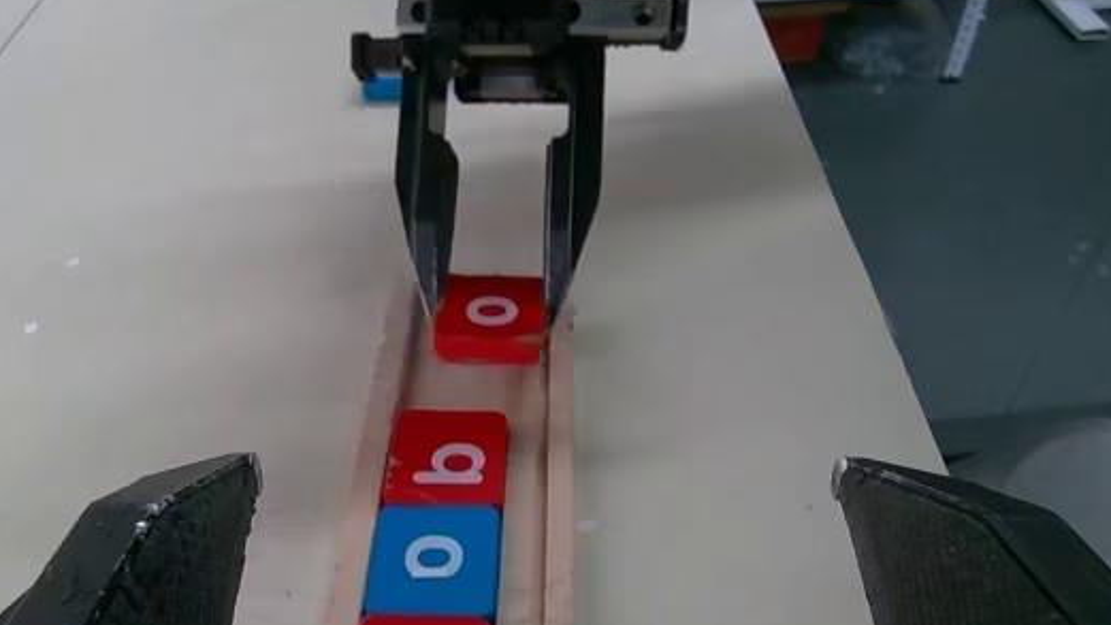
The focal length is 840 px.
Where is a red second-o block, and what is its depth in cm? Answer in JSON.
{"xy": [493, 316], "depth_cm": 23.0}
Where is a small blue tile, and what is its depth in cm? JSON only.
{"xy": [436, 555], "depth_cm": 20.4}
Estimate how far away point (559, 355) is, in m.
0.247
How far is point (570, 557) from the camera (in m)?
0.203
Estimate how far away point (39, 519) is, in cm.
22.1
